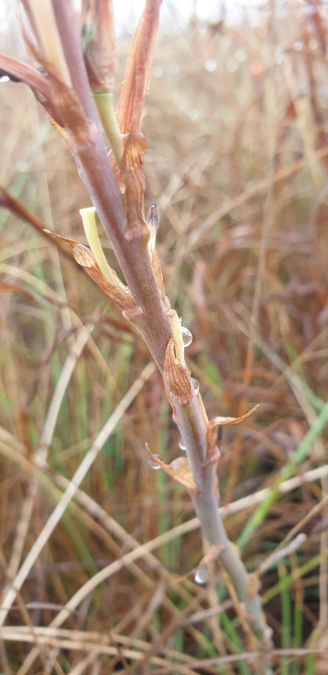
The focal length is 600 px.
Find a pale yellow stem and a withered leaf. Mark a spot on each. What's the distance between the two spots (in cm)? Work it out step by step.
Pale yellow stem: at (96, 243), depth ≈ 12.7 cm
Withered leaf: at (133, 184), depth ≈ 11.6 cm
Gap in the image plane ≈ 1.3 cm
Depth gap = 12.7 - 11.6 = 1.1 cm
Straight-line distance = √(gap in the image plane² + depth gap²) = √(1.3² + 1.1²) = 1.7 cm
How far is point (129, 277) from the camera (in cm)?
12.8
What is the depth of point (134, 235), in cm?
12.1
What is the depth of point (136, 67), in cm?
12.0
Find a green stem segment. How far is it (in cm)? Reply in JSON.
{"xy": [110, 122], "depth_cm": 11.4}
